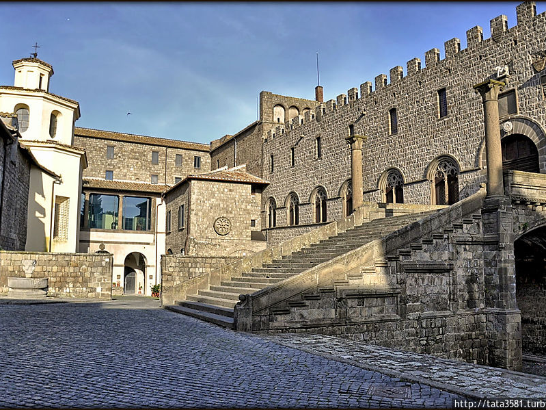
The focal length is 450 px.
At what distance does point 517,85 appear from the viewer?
1637 centimetres

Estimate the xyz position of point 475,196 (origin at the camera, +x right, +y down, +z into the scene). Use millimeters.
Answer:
(5679, -250, 12814)

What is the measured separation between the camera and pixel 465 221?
12.6 m

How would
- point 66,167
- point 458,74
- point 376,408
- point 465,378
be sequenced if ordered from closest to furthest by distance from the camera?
1. point 376,408
2. point 465,378
3. point 458,74
4. point 66,167

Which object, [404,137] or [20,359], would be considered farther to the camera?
[404,137]

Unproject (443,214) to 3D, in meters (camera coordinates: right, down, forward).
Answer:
(4.61, 0.26, 12.32)

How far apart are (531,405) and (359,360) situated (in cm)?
265

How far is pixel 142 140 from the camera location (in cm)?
3870

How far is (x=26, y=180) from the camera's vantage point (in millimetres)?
22133

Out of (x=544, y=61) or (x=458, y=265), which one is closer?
(x=458, y=265)

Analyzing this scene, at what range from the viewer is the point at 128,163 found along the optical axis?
38007 mm

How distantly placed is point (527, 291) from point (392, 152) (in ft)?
27.5

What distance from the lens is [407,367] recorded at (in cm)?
646

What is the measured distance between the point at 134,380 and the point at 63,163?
22.5 m

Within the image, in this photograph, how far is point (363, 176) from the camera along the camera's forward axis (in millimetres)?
23438

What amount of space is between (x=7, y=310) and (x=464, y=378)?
1052cm

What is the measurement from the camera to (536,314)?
16123mm

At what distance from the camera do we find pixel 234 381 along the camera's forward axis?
209 inches

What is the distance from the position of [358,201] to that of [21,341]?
40.0ft

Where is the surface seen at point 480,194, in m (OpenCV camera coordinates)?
(5.86, -0.29, 12.88)

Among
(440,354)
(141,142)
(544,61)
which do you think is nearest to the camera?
(440,354)

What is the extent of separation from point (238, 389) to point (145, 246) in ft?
98.0
